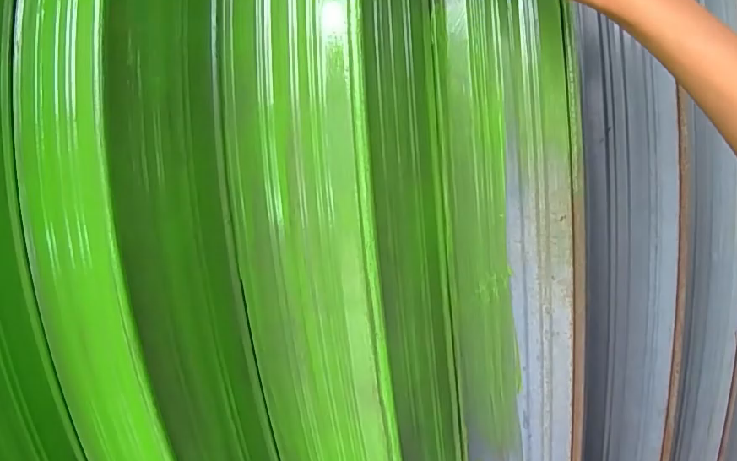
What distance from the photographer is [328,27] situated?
0.309 m

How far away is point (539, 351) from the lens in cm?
41.4

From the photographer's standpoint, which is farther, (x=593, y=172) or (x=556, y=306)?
(x=593, y=172)

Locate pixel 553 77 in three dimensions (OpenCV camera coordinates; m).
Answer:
(0.141, -0.122, 0.377)

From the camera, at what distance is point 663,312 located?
0.464m

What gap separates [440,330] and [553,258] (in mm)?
109

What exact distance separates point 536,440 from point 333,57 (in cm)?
36.4

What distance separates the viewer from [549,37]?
14.67 inches

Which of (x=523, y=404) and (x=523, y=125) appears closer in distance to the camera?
(x=523, y=125)

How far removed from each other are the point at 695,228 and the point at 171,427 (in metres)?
0.577

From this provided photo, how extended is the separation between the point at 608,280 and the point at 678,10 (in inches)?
13.01

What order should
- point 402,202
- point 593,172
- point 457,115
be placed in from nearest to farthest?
1. point 402,202
2. point 457,115
3. point 593,172

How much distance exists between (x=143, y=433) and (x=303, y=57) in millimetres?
257

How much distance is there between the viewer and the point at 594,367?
0.507 m

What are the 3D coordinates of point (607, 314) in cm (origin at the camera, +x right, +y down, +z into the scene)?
(24.5, 8.7, 49.1)

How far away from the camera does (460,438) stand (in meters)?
0.435

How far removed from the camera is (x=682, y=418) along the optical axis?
57.3 cm

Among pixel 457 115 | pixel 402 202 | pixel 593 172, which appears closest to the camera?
pixel 402 202

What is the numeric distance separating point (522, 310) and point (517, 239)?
0.196 feet

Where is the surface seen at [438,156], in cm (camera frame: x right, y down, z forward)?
(5.4, -5.8, 40.1)

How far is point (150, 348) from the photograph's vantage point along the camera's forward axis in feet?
0.936

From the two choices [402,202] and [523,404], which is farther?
[523,404]

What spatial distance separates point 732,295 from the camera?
1.735ft
